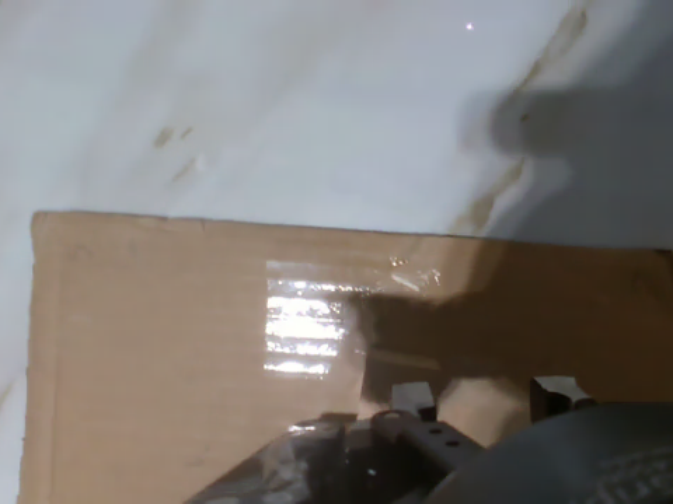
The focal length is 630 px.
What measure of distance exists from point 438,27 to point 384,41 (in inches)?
0.94

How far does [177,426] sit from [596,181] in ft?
0.702

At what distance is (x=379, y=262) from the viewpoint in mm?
278

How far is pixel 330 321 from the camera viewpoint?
0.280m

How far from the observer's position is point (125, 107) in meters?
0.288

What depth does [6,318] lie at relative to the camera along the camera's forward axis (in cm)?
29.5

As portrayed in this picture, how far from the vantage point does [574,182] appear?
0.273 m

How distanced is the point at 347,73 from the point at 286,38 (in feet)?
0.100

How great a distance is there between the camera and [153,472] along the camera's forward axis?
0.288 m

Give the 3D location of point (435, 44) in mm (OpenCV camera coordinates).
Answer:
(43, -91, 276)

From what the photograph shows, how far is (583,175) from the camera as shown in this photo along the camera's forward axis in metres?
0.272

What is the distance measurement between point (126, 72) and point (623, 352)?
0.250m

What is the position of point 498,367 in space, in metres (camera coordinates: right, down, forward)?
(0.071, 0.051, 0.274)

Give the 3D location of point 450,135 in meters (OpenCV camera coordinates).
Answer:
(0.050, -0.051, 0.277)

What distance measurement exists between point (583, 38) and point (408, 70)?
0.077 metres

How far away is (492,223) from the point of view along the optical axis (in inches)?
10.86

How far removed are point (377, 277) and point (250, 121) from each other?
8.9 centimetres

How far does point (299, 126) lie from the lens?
282mm
